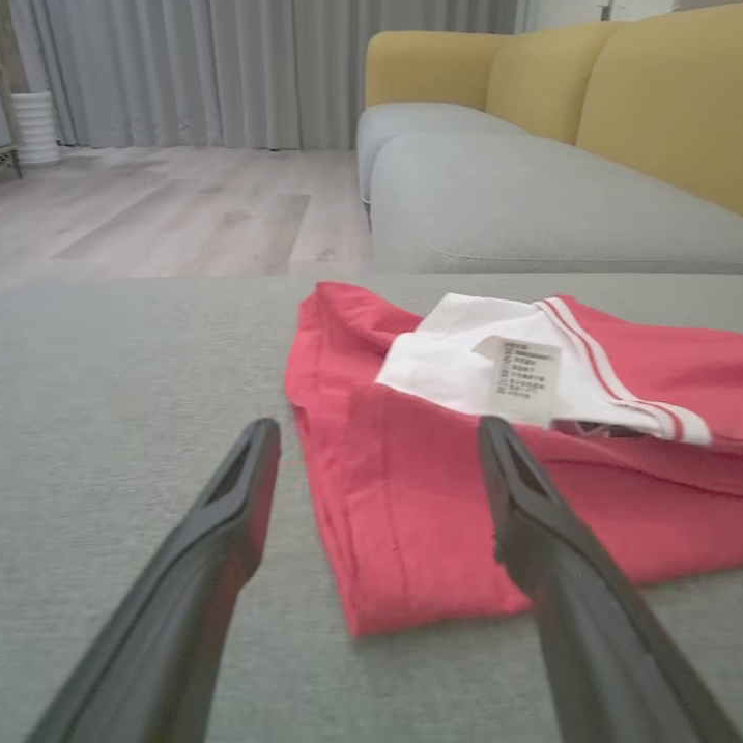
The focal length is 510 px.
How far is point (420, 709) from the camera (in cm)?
15.0
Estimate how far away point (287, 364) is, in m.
0.286
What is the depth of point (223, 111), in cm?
324.1
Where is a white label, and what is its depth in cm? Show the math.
Position in the image: (525, 373)
Edge pixels: (493, 378), (555, 387)
Span in the image = √((555 − 493)² + (387 − 378)²) = 63 px
True span ≈ 2.4 cm
Depth = focal length × true span ÷ span in the image = 510 × 2.4 ÷ 63 = 19.4 cm
